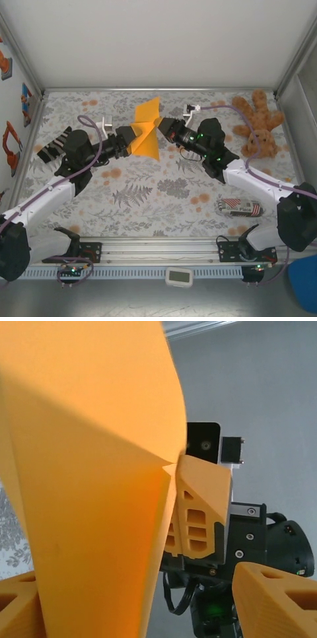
[request] Quick one: pixel column 313, row 452 or pixel column 290, row 544, which is farther out from the camera?
[reply] Pixel column 313, row 452
[request] Compute the depth of pixel column 242, row 549 in camera coordinates.
[reply] 0.181 m
[request] Pick the farther one: pixel column 193, row 559 or pixel column 209, row 362.
[reply] Pixel column 209, row 362
[request] Is pixel column 250, row 542 nearer to the point the photo was taken from than pixel column 209, row 381?
[reply] Yes
